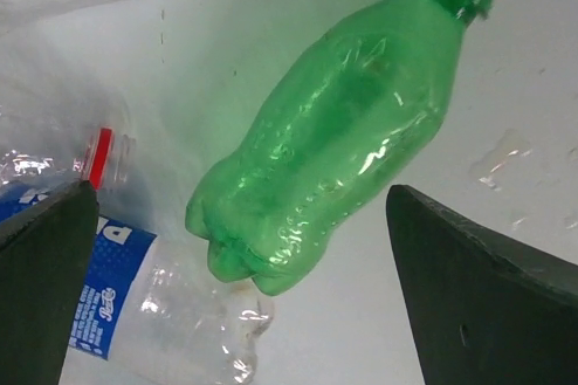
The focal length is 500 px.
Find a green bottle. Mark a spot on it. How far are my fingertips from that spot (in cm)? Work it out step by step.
Where the fingertips would meet: pixel (237, 194), depth ≈ 14.9 cm
Green bottle: pixel (350, 116), depth ≈ 18.5 cm
Forward = object depth - fingertip depth = 18.5 - 14.9 = 3.6 cm
Right of the fingertips ≈ 4.1 cm
Down from the fingertips ≈ -2.4 cm
Straight-line distance = sqrt(forward^2 + right^2 + down^2) = sqrt(3.6^2 + 4.1^2 + (-2.4)^2) = 6.0 cm
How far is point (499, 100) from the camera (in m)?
0.23
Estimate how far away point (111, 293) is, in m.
0.22
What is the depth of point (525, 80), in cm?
22.3
